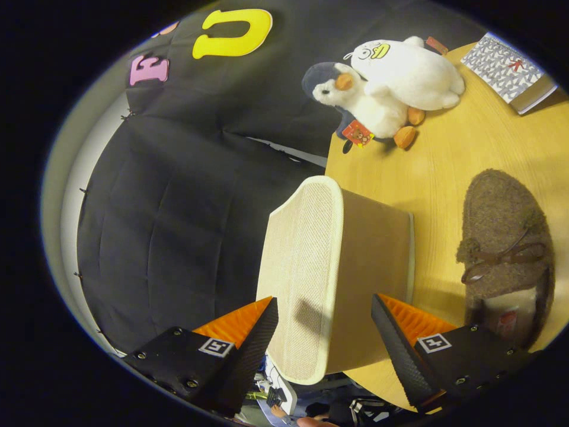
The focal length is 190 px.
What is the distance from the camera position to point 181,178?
2.955 feet

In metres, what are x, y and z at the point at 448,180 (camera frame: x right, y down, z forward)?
(0.225, -0.058, 0.196)

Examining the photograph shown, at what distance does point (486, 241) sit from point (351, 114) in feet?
1.049

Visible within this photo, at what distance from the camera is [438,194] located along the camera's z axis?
21.1 centimetres

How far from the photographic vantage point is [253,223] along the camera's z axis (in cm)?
95.0

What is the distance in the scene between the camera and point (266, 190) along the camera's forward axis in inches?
38.89

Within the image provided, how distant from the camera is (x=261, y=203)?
972 millimetres

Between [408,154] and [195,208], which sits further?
[195,208]

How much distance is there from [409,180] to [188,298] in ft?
3.411

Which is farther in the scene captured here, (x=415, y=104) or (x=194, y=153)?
(x=194, y=153)

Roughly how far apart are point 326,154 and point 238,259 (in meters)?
0.769

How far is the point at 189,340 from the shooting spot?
2.71 inches

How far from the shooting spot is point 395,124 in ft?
0.895

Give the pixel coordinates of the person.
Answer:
[313, 422]

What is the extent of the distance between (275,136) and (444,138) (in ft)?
2.810

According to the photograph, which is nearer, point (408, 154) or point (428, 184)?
point (428, 184)

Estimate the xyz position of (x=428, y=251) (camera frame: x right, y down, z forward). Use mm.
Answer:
(192, 60, 206)

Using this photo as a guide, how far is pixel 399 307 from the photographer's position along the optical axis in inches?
3.96
